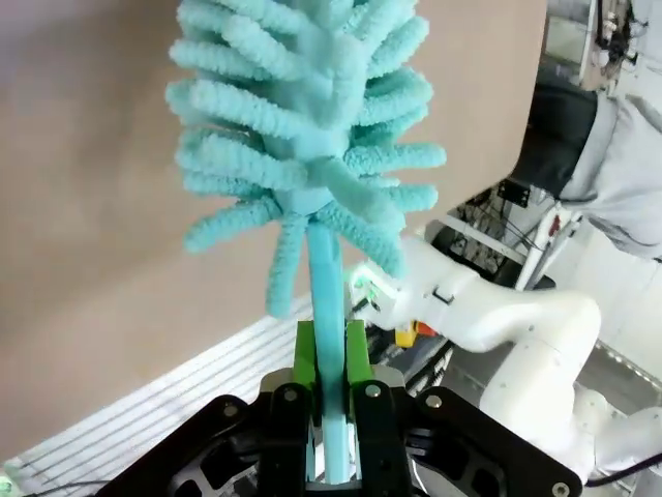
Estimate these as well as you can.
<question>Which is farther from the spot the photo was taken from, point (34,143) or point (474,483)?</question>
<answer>point (34,143)</answer>
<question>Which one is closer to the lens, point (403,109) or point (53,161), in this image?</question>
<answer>point (403,109)</answer>
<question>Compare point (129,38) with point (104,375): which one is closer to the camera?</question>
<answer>point (129,38)</answer>
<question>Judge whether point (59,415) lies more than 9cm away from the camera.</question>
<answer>yes</answer>
